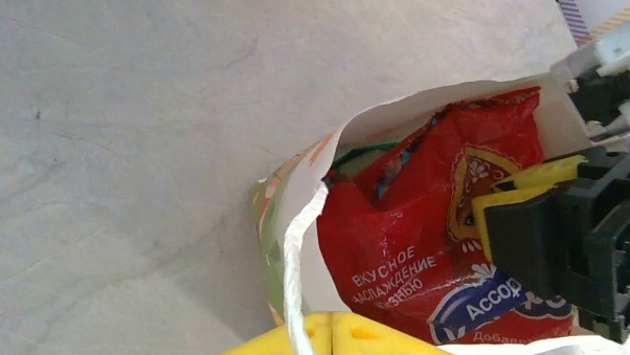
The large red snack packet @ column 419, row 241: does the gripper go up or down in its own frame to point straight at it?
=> down
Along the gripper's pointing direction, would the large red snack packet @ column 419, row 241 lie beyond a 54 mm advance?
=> yes
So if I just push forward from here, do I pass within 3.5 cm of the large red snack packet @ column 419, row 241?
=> no
